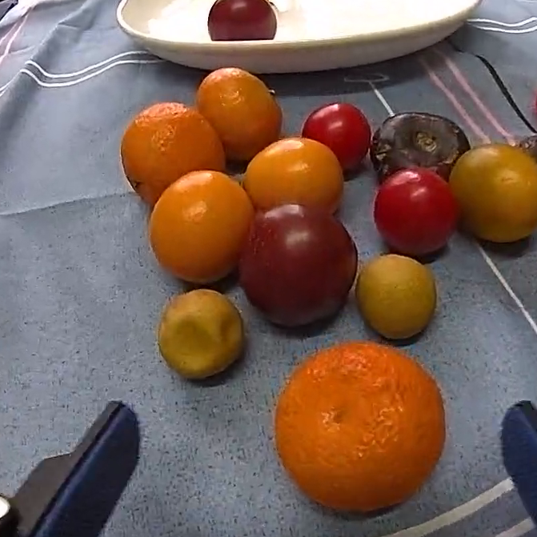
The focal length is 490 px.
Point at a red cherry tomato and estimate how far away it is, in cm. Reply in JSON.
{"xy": [416, 210], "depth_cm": 16.5}
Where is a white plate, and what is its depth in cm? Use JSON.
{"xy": [354, 1], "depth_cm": 32.9}
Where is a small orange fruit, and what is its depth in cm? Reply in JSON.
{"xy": [198, 225], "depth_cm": 15.6}
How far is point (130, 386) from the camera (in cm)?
14.9
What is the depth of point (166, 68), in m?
0.279
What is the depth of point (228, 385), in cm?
15.1
